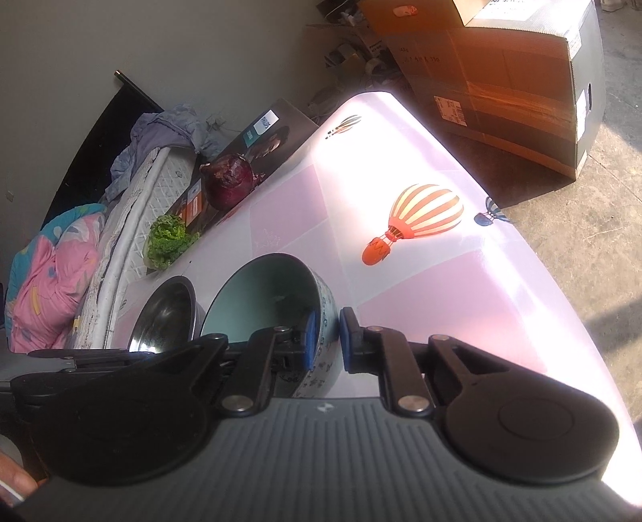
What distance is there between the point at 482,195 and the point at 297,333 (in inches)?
7.87

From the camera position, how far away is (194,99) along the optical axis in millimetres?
1454

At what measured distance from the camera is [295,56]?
4.657ft

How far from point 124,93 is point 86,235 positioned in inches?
36.72

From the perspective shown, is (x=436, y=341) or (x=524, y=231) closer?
(x=436, y=341)

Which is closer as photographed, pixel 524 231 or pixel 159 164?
pixel 524 231

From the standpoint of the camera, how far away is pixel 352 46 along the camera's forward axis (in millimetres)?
1248

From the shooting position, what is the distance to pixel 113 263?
706 millimetres

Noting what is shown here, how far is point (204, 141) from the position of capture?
133.7 centimetres

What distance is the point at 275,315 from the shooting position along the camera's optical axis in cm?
18.7

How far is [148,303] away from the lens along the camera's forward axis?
0.310m

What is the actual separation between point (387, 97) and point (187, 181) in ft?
3.877

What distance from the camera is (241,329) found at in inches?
7.46

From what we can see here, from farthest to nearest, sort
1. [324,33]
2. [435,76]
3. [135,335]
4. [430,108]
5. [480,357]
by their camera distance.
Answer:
[324,33] > [430,108] > [435,76] > [135,335] > [480,357]

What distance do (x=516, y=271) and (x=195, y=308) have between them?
259 millimetres

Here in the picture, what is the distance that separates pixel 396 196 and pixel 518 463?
22.6 centimetres

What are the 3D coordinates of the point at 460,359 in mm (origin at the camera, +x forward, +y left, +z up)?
(71, -37, -31)

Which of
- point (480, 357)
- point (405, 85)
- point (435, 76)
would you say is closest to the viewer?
point (480, 357)

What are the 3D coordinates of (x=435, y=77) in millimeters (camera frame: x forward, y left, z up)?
(710, -310, 472)

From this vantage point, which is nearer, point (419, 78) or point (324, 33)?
point (419, 78)

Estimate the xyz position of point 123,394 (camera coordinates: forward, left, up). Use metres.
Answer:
(0.050, 0.045, -0.033)

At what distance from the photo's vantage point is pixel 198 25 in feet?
3.814

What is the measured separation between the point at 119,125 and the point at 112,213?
69.6 centimetres
